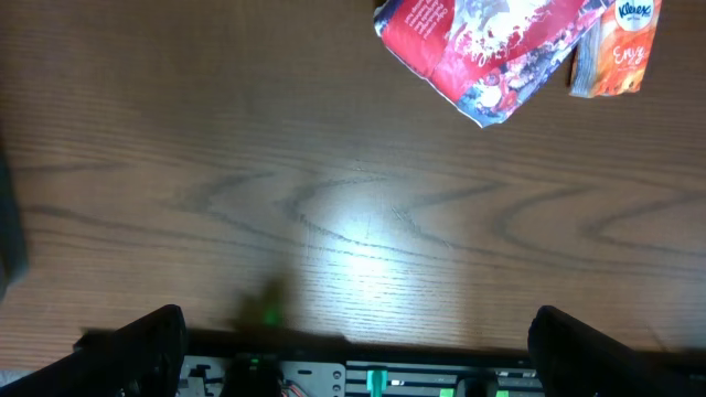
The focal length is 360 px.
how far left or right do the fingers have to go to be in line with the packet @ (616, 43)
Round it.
right 19cm
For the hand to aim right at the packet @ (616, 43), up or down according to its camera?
up
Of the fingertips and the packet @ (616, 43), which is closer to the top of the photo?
the packet @ (616, 43)
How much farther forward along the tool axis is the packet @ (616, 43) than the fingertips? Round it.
22cm
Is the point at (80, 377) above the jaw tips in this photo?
no
